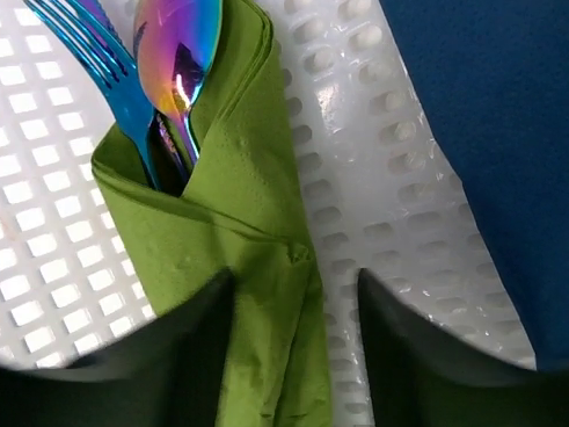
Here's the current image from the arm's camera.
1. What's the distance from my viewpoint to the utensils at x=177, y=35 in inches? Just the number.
5.7
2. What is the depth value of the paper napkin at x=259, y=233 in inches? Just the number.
5.5
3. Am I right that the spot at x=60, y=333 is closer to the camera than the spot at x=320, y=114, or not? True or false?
false
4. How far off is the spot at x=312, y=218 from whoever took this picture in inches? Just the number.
6.2
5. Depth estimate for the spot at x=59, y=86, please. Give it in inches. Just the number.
7.2
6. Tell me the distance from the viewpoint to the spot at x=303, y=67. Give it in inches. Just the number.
5.6
